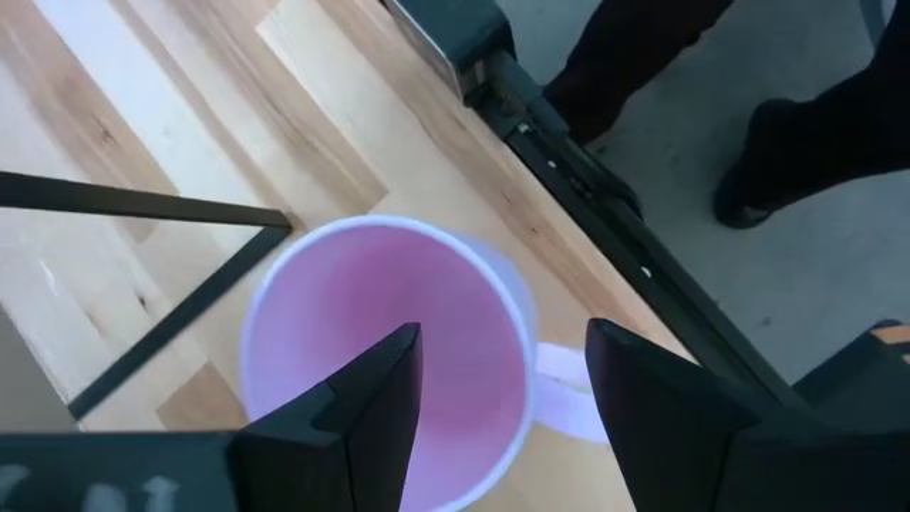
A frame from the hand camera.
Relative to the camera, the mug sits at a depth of 17.5 cm.
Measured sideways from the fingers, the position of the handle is 1.9 cm right.
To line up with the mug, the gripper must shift left.
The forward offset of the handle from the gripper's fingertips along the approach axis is 0.9 cm.
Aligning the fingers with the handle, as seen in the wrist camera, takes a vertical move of 2.8 cm down.
